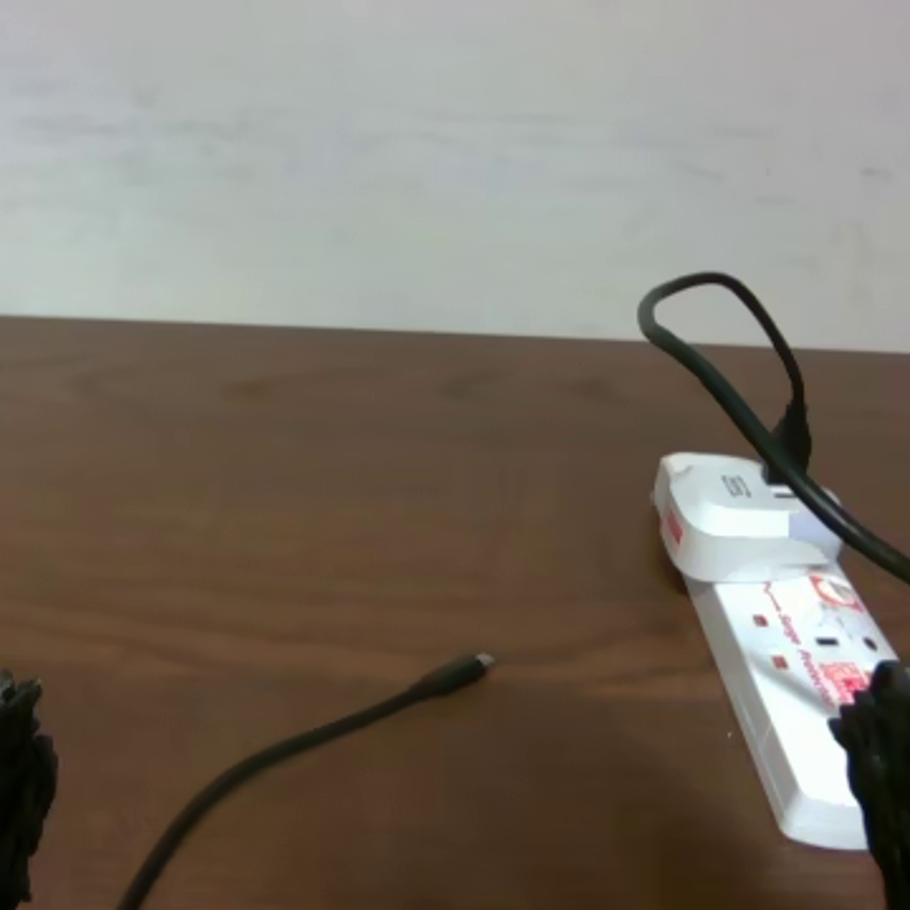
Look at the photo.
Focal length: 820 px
<question>Check whether the strip at (777, 630) lies right of the TCP. (Y/N)</question>
<answer>Y</answer>
<question>What is the projected distance from the fingertips to the strip at (777, 630) along the approach direction? (in millimeters) Number only.</question>
<answer>180</answer>
<question>Determine the left-right offset of the connector at (468, 668) from the fingertips. (in millimeters)</question>
<answer>right by 15</answer>
<question>Would the hand remain short of the connector at (468, 668) following a 400 mm forward move along its axis? (Y/N)</question>
<answer>N</answer>
